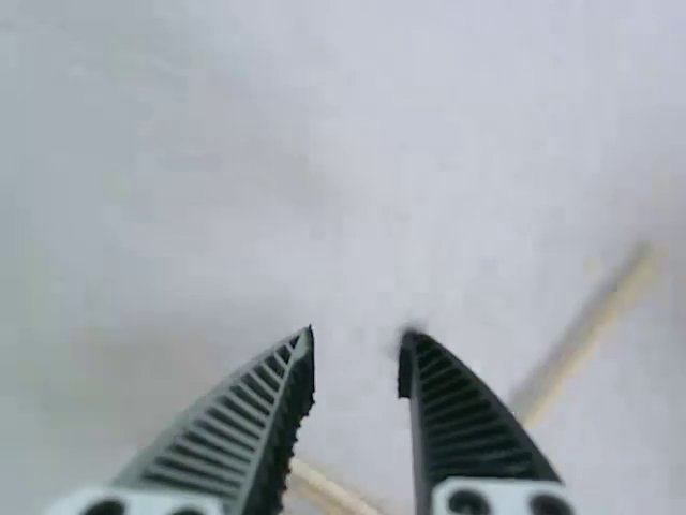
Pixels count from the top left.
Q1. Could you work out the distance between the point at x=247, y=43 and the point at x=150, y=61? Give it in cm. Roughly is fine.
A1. 4 cm

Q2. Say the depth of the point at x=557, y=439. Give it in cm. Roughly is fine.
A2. 19 cm

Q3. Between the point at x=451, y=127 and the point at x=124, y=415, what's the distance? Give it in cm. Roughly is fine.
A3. 17 cm

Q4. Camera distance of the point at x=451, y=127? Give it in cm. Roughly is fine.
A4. 18 cm

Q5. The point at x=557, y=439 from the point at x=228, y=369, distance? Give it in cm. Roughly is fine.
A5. 13 cm

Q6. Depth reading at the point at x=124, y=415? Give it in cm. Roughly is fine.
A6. 20 cm

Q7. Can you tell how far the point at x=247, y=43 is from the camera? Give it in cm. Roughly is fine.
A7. 19 cm

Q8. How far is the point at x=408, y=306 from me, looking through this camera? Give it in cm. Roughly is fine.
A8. 19 cm

